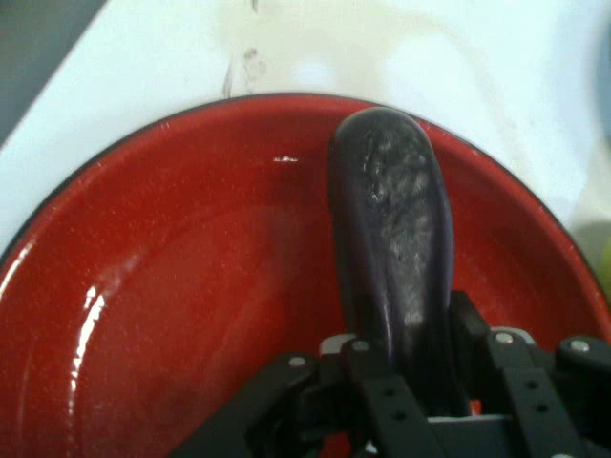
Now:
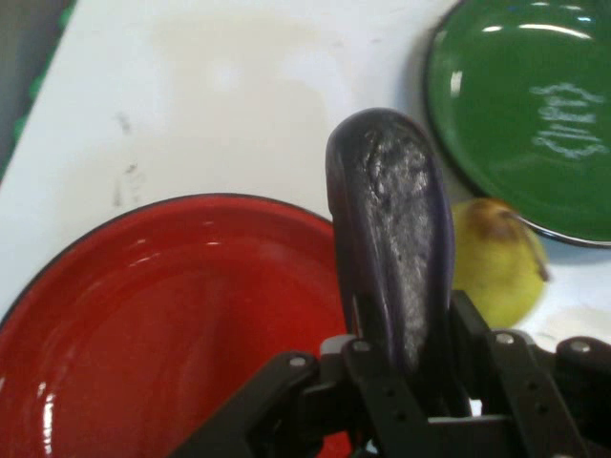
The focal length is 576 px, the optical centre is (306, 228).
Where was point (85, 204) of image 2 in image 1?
[186, 83]
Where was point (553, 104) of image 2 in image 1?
out of view
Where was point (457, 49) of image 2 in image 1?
out of view
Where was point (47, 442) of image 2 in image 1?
[74, 375]
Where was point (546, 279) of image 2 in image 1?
out of view
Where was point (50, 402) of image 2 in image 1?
[92, 318]
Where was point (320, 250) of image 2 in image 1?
[487, 206]
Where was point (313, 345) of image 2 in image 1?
hidden
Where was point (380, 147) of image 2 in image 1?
moved
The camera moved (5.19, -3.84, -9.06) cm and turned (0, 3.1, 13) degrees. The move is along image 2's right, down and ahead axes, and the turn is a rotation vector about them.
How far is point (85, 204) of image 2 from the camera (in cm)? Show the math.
Same point in image 1: (186, 83)
Lens distortion: small
Without the rotation = (186, 83) rotated by (0, -3.1, -13) degrees = (123, 116)
Shift in y = 116 - 204 = -88 px
Pixels from centre = 116 - 228 = -112 px
Depth = (focal length * move down - pixels from centre * move ahead) / shift = (576 * (-3.84) - (-112) * (-9.06)) / (-88) = (-2211.84 - 1014.72) / (-88) = -3226.56 / (-88) = 36.7 cm
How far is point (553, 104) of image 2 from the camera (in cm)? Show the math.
Same point in image 1: out of view, so can't triangulate
Depth ~ 42.8 cm
